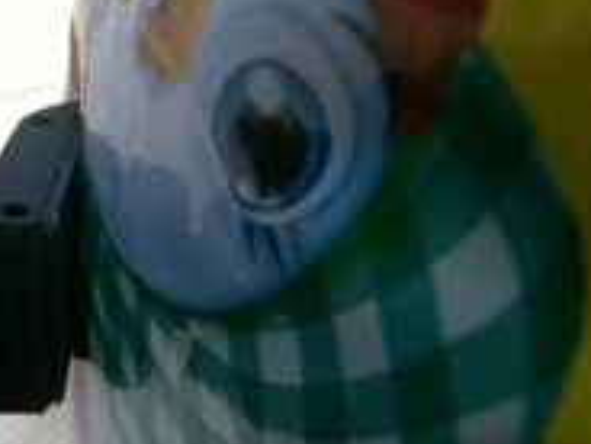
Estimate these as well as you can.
[request] Can you see whether the point at 210,204 or the point at 72,345 is farther from the camera?
[reply] The point at 72,345
[request] I want to know how far the point at 444,226 is from the camera. I need it in inches. Write numbers in words.
[reply] Two inches
[request] Need depth of the point at 168,156 from the camera. I need it in inches. Write numbers in words.
[reply] Three inches
[request] In this picture, how far from the camera is the point at 586,165, in inches? Write numbers in words.
[reply] Two inches
[request] Estimate how far from the lens the point at 476,268 is. I need it in inches. Write numbers in words.
[reply] Two inches
